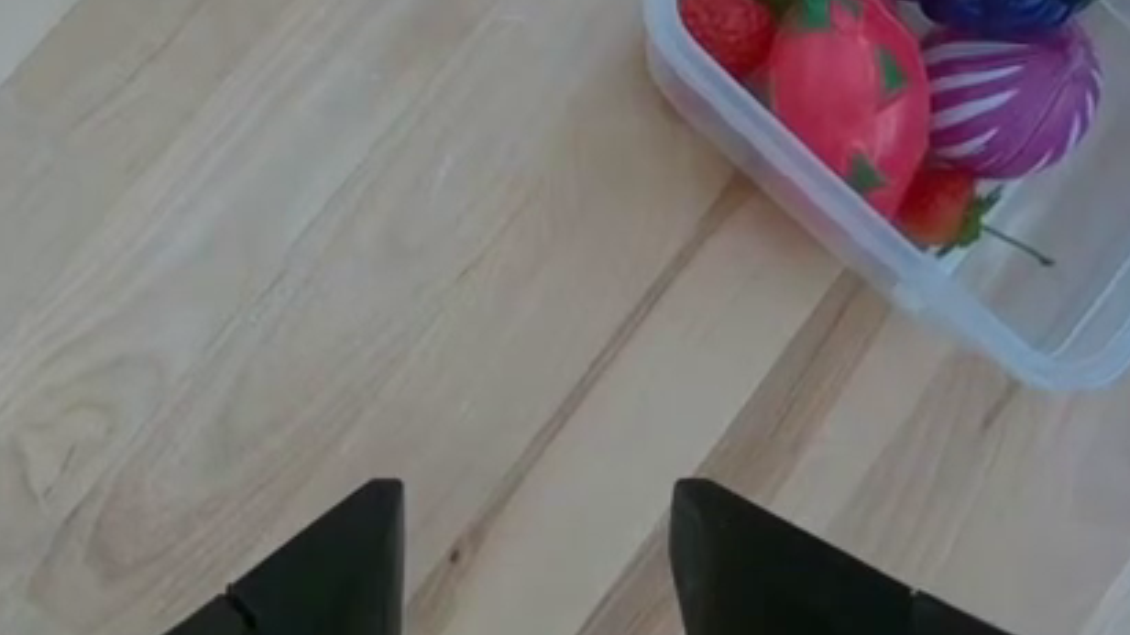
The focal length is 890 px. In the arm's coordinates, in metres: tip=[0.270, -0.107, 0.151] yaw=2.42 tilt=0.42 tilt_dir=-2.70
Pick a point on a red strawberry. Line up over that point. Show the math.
Red strawberry: pixel (727, 28)
Spot straight below the gripper: (407, 455)
Offset right in the picture ≈ 0.089 m
Offset up in the picture ≈ 0.122 m
Picture right, in the arm's axes = (cos(yaw), sin(yaw)) = (cos(2.42), sin(2.42)) = (-0.751, 0.661)
Picture up, in the arm's axes = (-sin(yaw), cos(yaw)) = (-0.661, -0.751)
Move = offset right × picture right + offset up × picture up = 0.089 × (-0.751, 0.661) + 0.122 × (-0.661, -0.751) = (-0.147, -0.033) m
Target = tip + move = (0.270, -0.107) + (-0.147, -0.033) = (0.123, -0.140) m
Length of the move = √((-0.147)² + (-0.033)²) = 0.151 m
Already lined up (within 0.02 m)? 0.151 ≥ 0.02, so no
